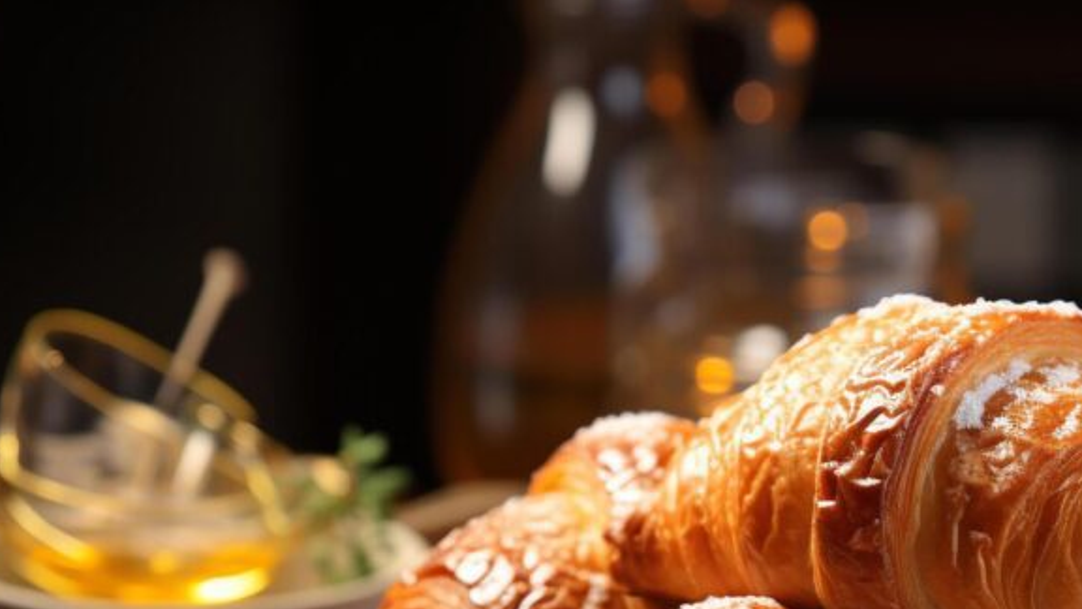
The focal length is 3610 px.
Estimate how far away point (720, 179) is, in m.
1.040
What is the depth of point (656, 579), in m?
0.696
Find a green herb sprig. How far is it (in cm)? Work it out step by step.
Pixel: (350, 508)
Edge pixels: (335, 583), (365, 433)
Apparent size = √((365 - 335)² + (583 - 433)²) = 153 px
Physical size ≈ 3.6 cm
Distance = focal length × physical size / apparent size = 3610 × 3.6 / 153 = 84.9 cm
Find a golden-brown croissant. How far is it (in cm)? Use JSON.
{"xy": [983, 495], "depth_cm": 65.1}
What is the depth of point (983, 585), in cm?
64.9
